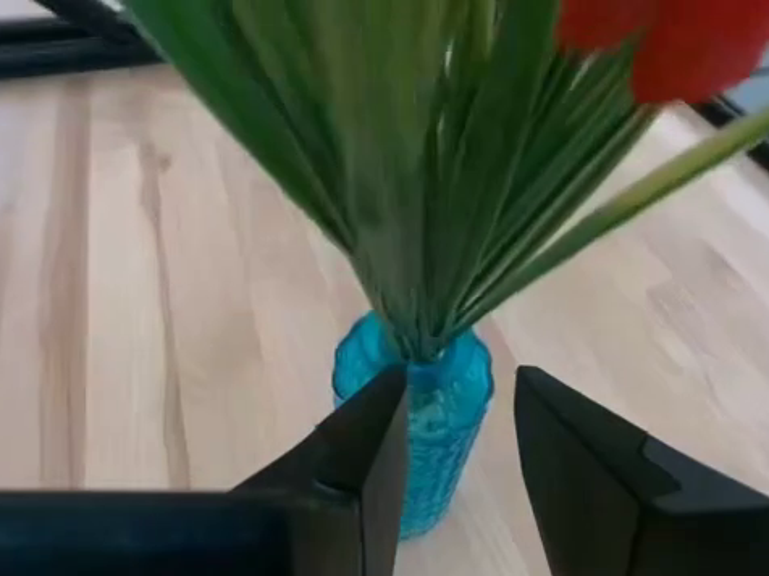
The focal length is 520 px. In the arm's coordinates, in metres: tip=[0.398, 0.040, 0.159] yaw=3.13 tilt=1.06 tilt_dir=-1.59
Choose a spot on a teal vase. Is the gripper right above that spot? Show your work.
Teal vase: at (451, 381)
Going straight down, the gripper lands at: (436, 568)
Gap right in the image ≈ 0.002 m
Gap up in the image ≈ 0.026 m
Image right, in the arm's axes = (cos(yaw), sin(yaw)) = (cos(3.13), sin(3.13)) = (-1.000, 0.012)
Image up, in the arm's axes = (-sin(yaw), cos(yaw)) = (-0.012, -1.000)
Move = gap right × image right + gap up × image up = 0.002 × (-1.000, 0.012) + 0.026 × (-0.012, -1.000) = (-0.002, -0.026) m
Target = tip + move = (0.398, 0.040) + (-0.002, -0.026) = (0.396, 0.014) m
Distance to move = √((-0.002)² + (-0.026)²) = 0.026 m
Lined up (within 0.02 m)? 0.026 ≥ 0.02, so no
